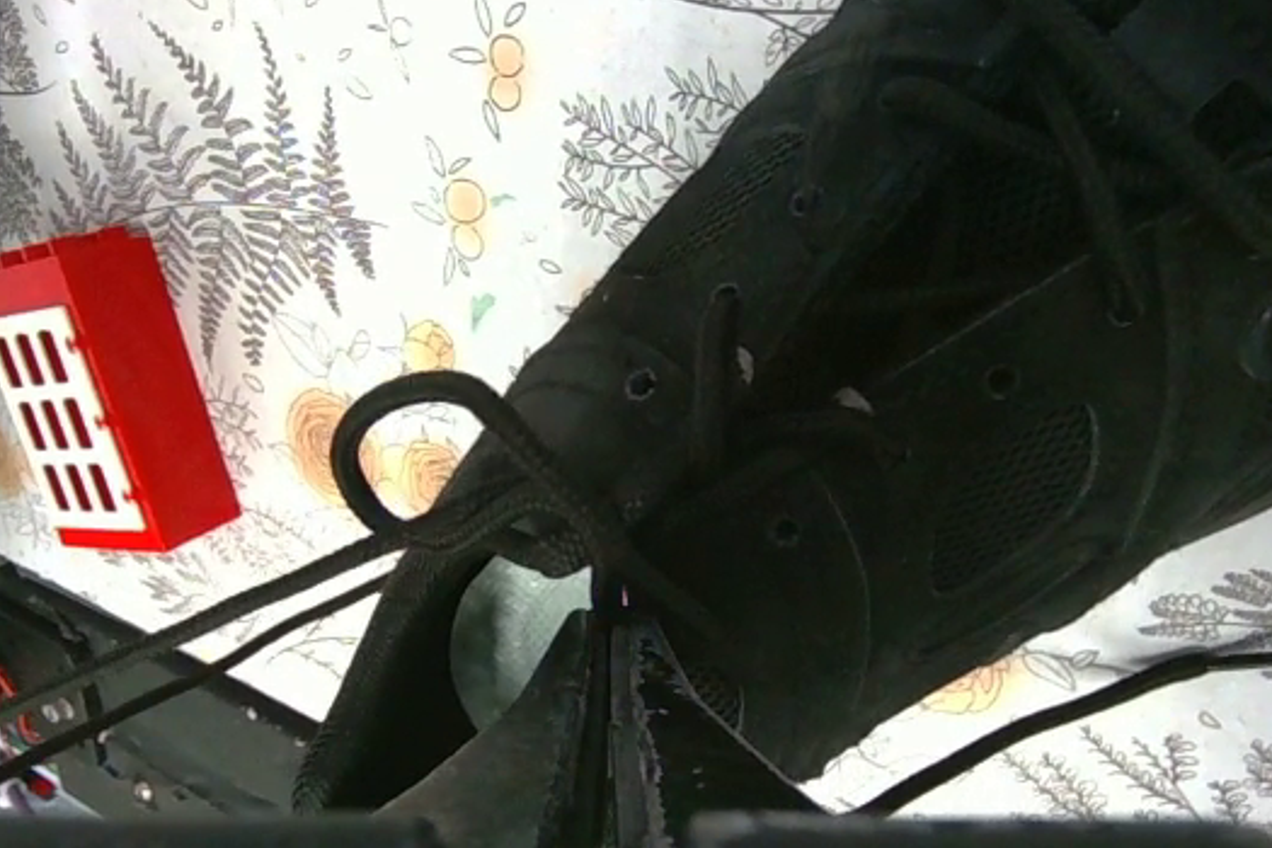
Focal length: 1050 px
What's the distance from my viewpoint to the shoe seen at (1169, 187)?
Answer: 12.2 centimetres
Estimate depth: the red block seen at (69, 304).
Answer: 31.0 centimetres
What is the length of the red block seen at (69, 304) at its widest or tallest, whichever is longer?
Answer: 9.8 centimetres
